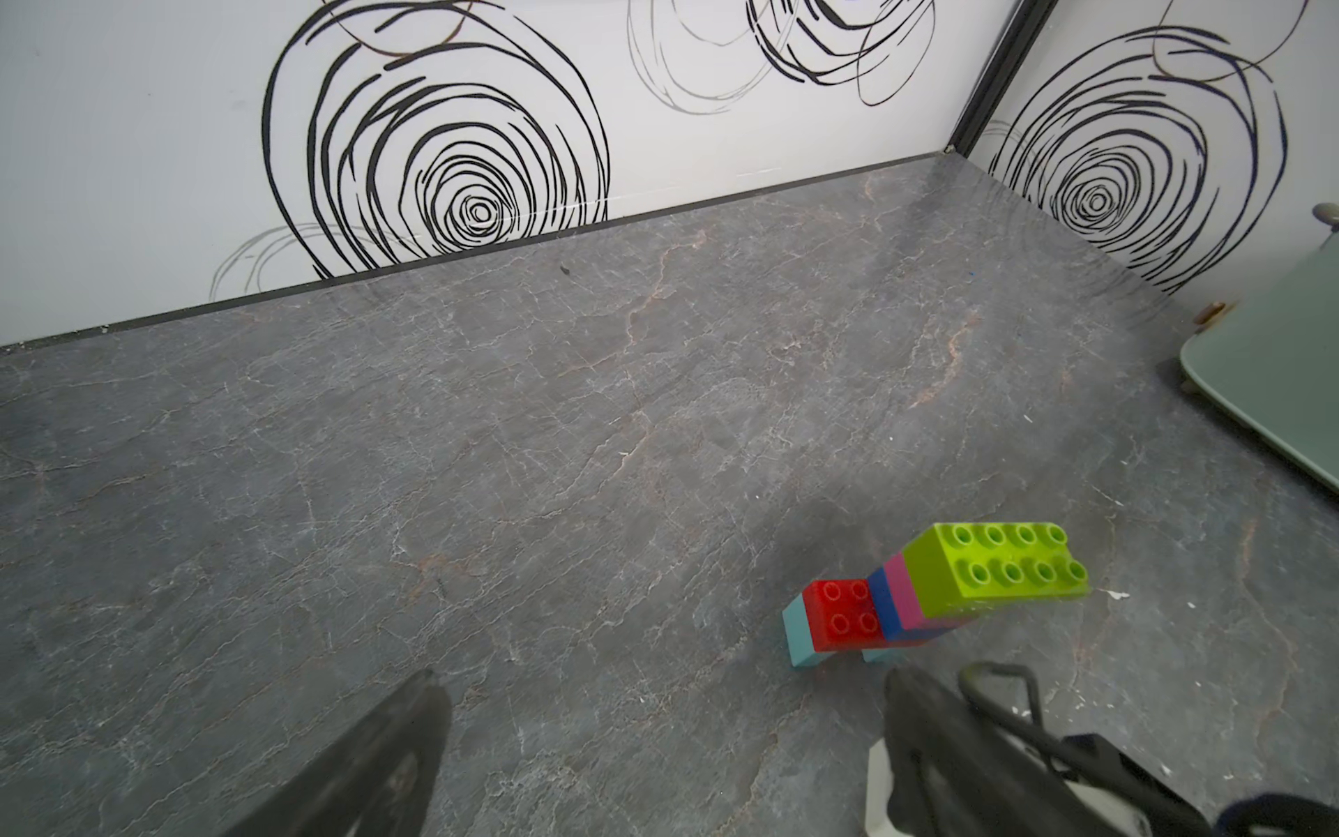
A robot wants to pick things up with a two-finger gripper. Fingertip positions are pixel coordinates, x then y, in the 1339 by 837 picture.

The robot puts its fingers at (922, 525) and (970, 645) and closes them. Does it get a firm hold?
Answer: Yes

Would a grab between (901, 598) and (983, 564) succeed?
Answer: No

